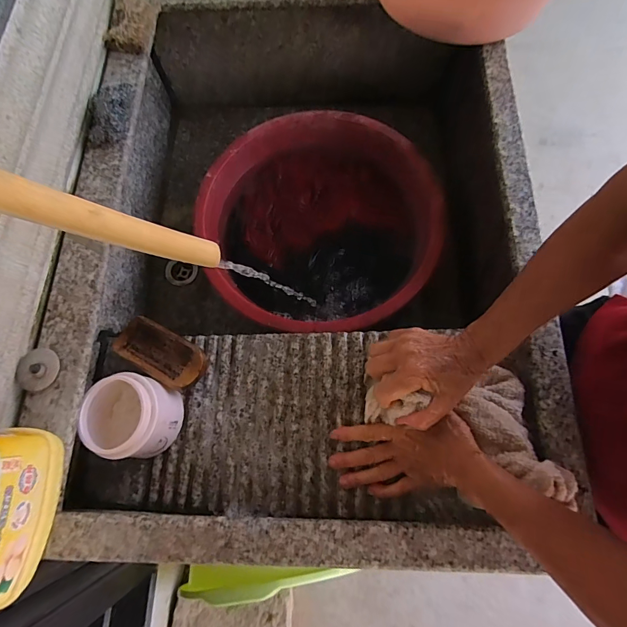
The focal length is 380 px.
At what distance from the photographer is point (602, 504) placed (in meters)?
0.39

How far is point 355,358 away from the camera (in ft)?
1.58

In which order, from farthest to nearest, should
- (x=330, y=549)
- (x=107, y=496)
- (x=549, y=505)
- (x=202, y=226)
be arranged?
(x=202, y=226), (x=107, y=496), (x=330, y=549), (x=549, y=505)

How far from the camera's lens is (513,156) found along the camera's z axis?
0.49 m

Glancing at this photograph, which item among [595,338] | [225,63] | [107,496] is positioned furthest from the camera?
[225,63]

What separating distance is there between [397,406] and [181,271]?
0.48 m

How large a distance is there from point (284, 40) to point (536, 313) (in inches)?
24.36

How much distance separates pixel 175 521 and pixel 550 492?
357 millimetres

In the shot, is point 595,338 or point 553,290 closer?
point 553,290

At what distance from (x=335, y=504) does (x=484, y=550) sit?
154 mm

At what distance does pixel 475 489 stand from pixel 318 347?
230 mm

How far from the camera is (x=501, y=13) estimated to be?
1.562 feet

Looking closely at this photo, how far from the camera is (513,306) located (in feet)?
1.17

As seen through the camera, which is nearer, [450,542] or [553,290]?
[553,290]

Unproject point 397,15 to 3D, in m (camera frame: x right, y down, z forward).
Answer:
(0.117, -0.420, 0.529)

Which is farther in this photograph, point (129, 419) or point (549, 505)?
point (129, 419)

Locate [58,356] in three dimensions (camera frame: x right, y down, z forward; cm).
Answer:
(-29.1, 4.8, 42.9)

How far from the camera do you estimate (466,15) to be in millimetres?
483

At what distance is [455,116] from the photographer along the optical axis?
0.73 meters

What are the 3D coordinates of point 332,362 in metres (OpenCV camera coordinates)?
(0.024, 0.062, 0.485)

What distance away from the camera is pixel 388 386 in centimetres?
38.5

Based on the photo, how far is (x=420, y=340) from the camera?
404 millimetres

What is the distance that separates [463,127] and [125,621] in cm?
118.7
